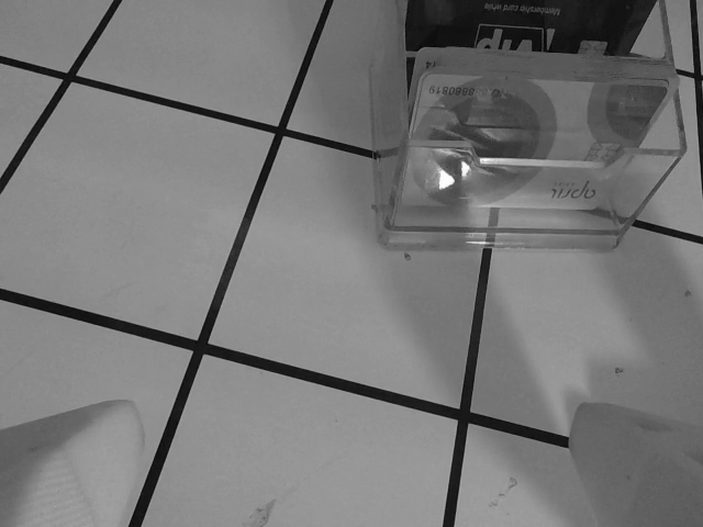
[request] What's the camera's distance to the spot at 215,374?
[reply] 0.155 metres from the camera.
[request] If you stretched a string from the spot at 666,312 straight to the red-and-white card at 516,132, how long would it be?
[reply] Approximately 0.102 metres.
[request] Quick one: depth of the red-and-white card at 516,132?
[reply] 0.154 metres.
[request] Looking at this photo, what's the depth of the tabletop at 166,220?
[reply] That's 0.175 metres.
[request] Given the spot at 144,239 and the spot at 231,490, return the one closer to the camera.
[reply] The spot at 231,490, I think.
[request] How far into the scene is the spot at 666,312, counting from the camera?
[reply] The depth is 0.179 metres.
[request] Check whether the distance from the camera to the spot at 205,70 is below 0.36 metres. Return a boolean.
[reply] True
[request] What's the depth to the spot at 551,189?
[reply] I'd say 0.173 metres.
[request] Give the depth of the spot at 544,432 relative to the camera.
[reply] Close to 0.158 metres.
